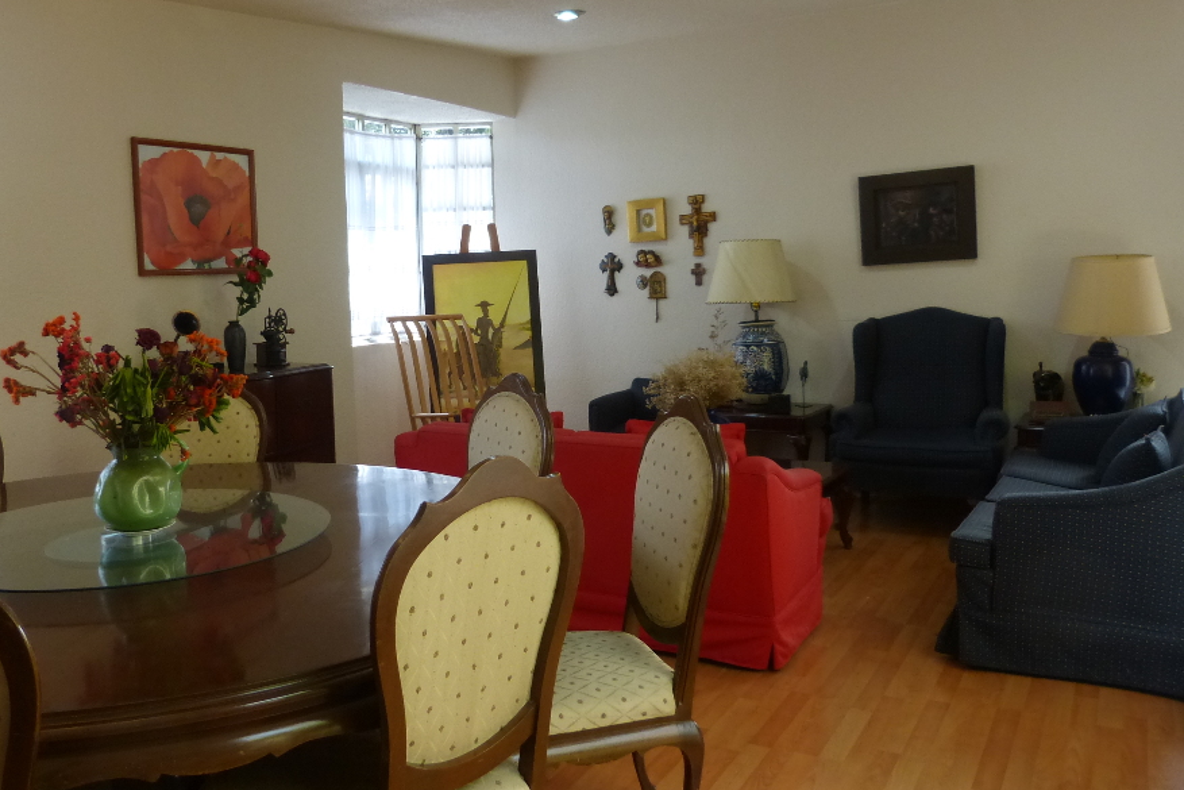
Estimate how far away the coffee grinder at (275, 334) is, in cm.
482.4
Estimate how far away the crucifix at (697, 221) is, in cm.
621.8
